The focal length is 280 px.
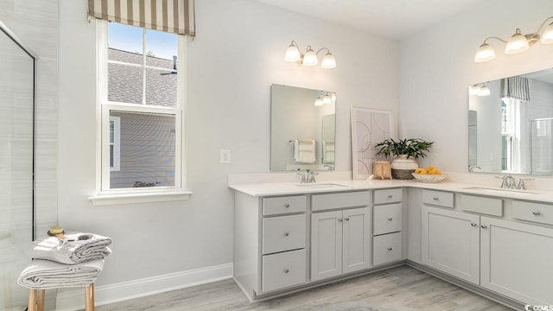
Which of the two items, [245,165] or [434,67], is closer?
[245,165]

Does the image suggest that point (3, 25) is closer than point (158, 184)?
Yes

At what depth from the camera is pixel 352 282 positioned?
2.53 m

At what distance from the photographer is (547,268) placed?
1.89 m

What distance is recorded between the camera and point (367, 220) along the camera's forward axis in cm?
259

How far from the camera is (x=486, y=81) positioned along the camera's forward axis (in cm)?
274

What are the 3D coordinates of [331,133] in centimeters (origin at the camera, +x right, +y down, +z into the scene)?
(61, -24, 310)

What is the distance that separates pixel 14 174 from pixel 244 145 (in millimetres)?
1618

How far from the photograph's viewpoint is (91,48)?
2090 mm

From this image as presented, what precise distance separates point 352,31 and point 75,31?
8.89 ft

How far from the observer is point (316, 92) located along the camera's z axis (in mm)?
3006

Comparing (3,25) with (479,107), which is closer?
(3,25)

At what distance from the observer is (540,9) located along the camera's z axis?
237cm

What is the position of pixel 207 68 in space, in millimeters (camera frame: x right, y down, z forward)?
(-607, -768, 2482)

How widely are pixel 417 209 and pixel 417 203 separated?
0.06 meters

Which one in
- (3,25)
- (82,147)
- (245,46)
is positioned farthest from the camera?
(245,46)

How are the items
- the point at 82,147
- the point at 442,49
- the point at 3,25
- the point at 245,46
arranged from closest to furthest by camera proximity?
the point at 3,25 < the point at 82,147 < the point at 245,46 < the point at 442,49

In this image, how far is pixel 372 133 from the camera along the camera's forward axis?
340 cm

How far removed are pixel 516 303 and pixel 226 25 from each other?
3220 millimetres

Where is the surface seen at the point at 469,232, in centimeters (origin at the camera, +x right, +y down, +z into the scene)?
(161, 64, 234)

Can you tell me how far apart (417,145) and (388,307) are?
5.99 feet

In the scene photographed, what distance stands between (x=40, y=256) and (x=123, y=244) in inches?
24.2

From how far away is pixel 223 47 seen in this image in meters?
2.55
